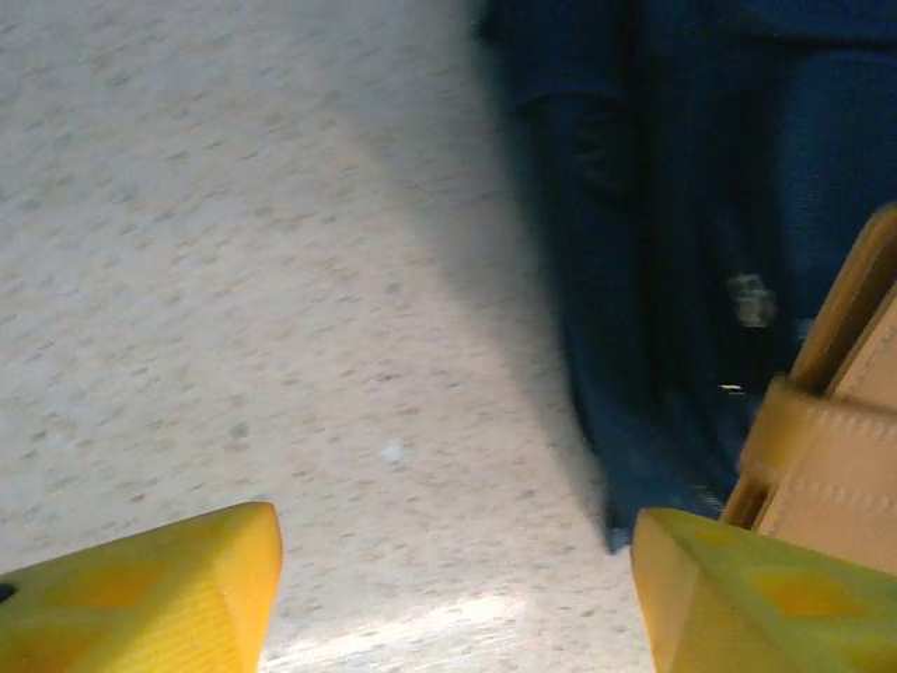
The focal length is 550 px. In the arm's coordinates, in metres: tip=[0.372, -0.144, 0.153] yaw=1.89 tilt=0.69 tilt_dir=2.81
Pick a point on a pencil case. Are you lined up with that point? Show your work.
Pencil case: at (841, 435)
Going straight down, the gripper lands at: (300, 439)
Error right in the image ≈ 0.082 m
Error up in the image ≈ 0.014 m
Image right, in the arm's axes = (cos(yaw), sin(yaw)) = (cos(1.89), sin(1.89)) = (-0.314, 0.949)
Image up, in the arm's axes = (-sin(yaw), cos(yaw)) = (-0.949, -0.314)
Move = error right × image right + error up × image up = 0.082 × (-0.314, 0.949) + 0.014 × (-0.949, -0.314) = (-0.039, 0.073) m
Goal = tip + move = (0.372, -0.144) + (-0.039, 0.073) = (0.333, -0.071) m
Distance to move = √((-0.039)² + 0.073²) = 0.083 m
Lined up (within 0.02 m)? 0.083 ≥ 0.02, so no
